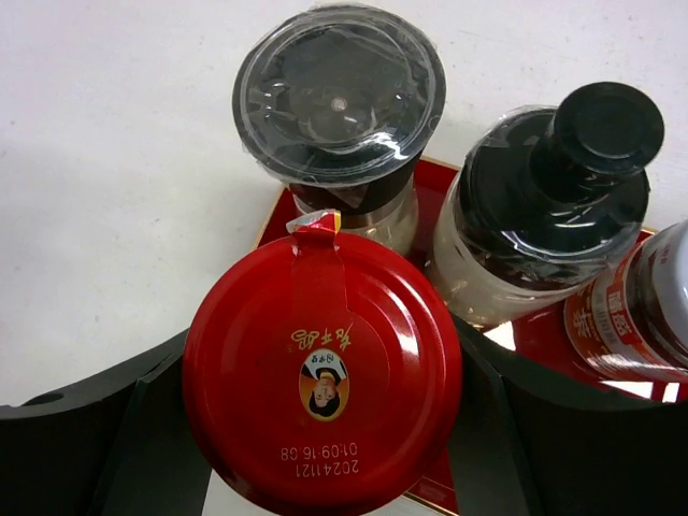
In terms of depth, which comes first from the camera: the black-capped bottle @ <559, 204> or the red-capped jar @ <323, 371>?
the red-capped jar

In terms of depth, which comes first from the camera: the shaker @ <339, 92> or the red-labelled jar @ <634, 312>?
the shaker

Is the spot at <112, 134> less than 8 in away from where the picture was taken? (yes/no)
no

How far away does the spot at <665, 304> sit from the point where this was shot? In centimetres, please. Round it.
about 14 cm

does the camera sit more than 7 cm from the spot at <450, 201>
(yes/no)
yes

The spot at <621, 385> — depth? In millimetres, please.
about 214 mm

